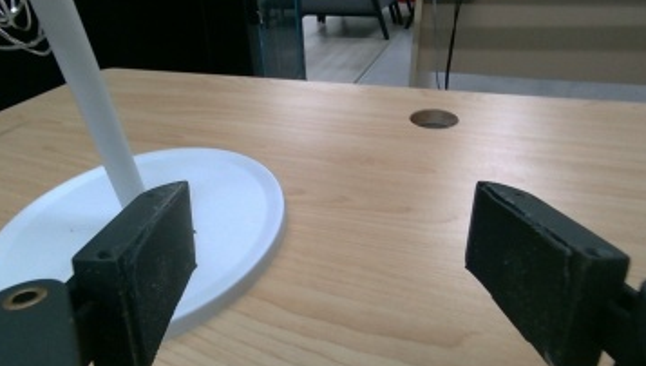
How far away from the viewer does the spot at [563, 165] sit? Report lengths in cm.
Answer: Approx. 33.5 cm
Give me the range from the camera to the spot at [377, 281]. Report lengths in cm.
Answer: Approx. 23.7 cm
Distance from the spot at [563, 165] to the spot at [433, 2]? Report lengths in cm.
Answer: Approx. 122.0 cm
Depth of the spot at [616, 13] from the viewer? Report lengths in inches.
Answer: Approx. 49.2 in
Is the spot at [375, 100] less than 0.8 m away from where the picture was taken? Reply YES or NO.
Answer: YES
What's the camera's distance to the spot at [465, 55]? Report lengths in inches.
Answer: Approx. 57.0 in
